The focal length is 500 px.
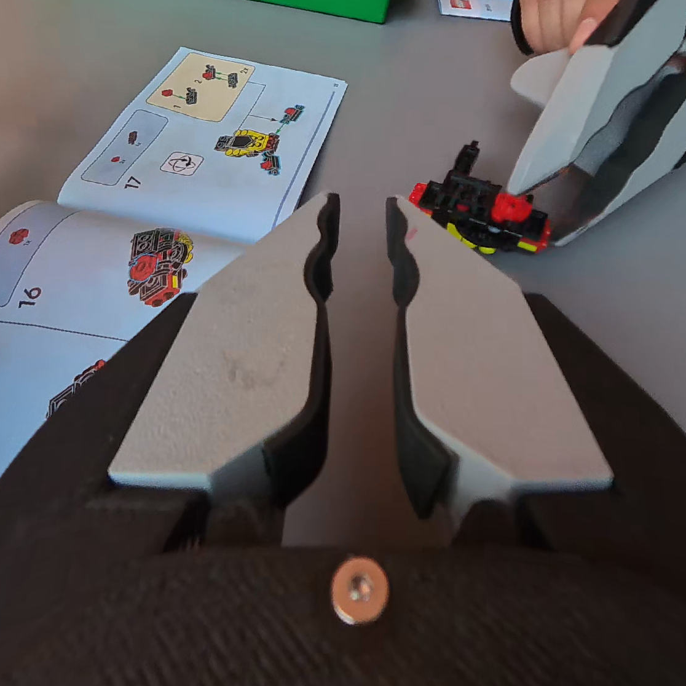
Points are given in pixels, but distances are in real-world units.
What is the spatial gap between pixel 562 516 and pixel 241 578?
0.124ft

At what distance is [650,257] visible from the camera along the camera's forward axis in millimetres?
228

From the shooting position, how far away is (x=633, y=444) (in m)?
0.070

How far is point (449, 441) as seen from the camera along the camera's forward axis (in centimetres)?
7.2

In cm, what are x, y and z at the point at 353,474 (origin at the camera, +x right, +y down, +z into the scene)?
(0.4, 4.1, 17.7)

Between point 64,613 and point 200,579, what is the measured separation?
0.042 feet

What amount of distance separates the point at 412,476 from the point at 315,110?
0.235 meters

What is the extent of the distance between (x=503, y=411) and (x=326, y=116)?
229 millimetres

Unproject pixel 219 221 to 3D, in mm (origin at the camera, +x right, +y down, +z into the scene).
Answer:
(-54, -55, 216)

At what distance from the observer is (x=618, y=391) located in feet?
0.252

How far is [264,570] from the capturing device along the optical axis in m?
0.057

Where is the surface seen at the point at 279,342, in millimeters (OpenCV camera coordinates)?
(-10, -1, 86)

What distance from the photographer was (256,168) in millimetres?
232

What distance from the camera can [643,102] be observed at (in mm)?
206

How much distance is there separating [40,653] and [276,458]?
3.0cm

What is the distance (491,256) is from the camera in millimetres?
223

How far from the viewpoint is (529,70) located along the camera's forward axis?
208 millimetres

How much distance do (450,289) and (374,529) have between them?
10.1cm
